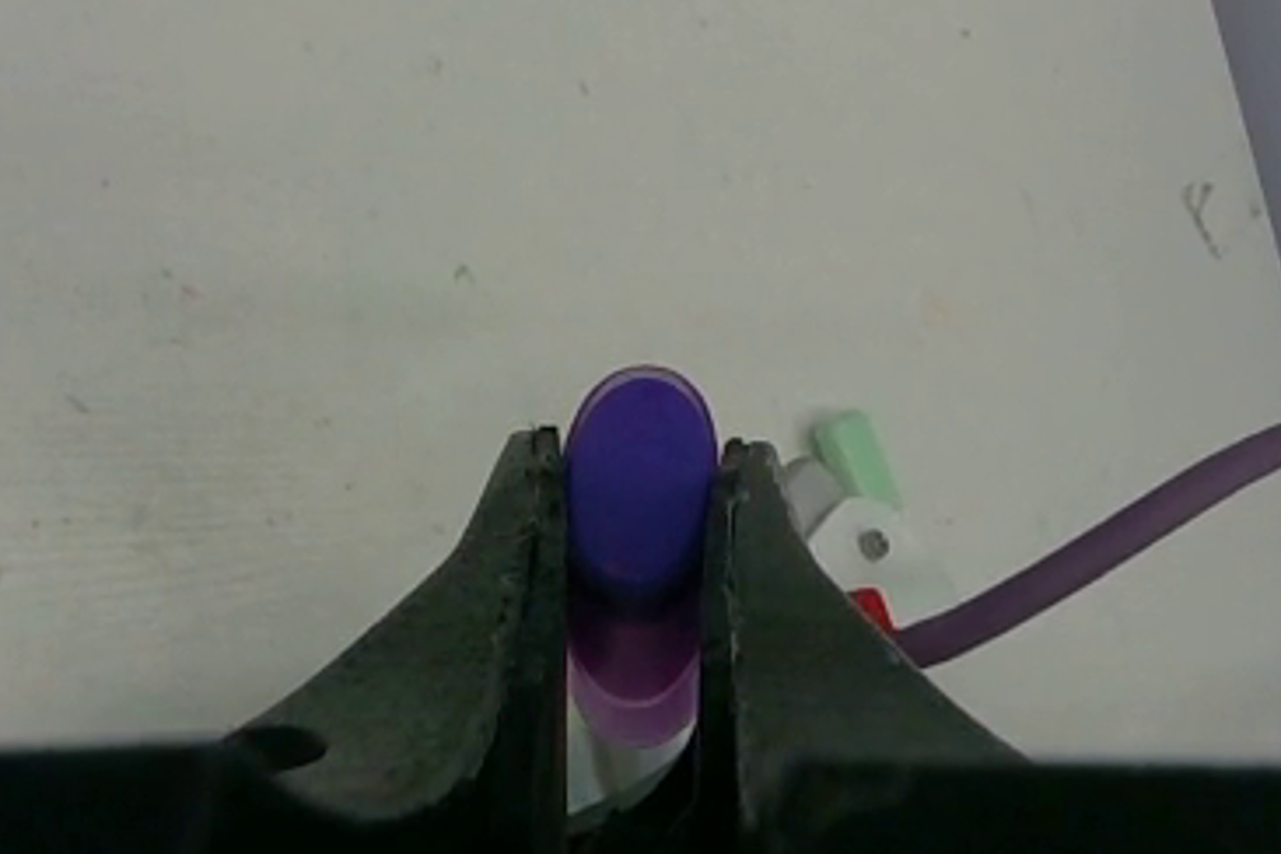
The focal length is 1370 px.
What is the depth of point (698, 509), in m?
0.13
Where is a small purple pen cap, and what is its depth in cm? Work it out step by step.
Position in the image: (642, 435)
Edge pixels: (640, 369), (640, 607)
Size in pixels = 607 - 369 = 238 px
Actual size ≈ 2.4 cm
Depth = focal length · actual size / size in pixels = 1370 · 2.4 / 238 = 13.8 cm
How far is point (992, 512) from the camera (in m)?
0.56
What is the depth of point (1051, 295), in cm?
63.8
